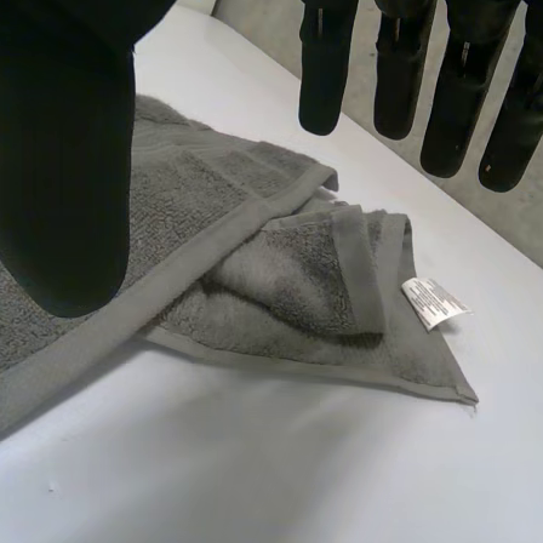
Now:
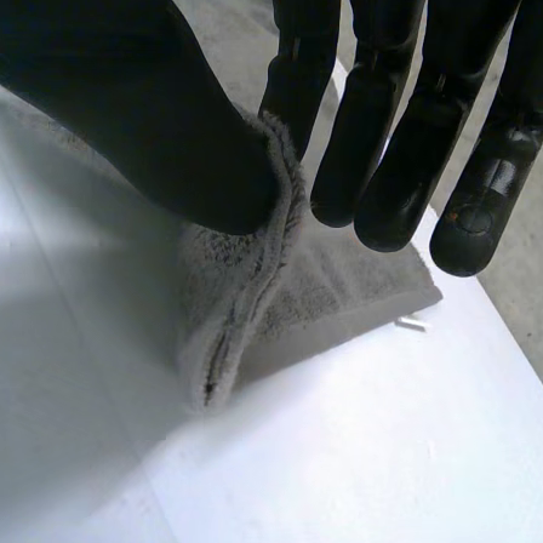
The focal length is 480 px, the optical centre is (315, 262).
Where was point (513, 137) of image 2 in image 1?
moved
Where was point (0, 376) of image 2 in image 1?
out of view
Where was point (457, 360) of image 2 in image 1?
out of view
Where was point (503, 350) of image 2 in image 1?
out of view
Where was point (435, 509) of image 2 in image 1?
out of view
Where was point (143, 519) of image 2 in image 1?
out of view
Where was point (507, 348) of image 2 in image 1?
out of view
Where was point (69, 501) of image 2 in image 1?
out of view
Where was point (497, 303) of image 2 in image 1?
out of view
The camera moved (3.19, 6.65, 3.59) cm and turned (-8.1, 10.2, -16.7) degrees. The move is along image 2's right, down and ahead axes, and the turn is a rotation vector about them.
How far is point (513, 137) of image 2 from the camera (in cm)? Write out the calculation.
In image 1: it moved, so can't triangulate
Depth: about 11.4 cm
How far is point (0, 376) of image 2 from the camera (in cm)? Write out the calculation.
In image 1: out of view, so can't triangulate
Depth: about 13.2 cm
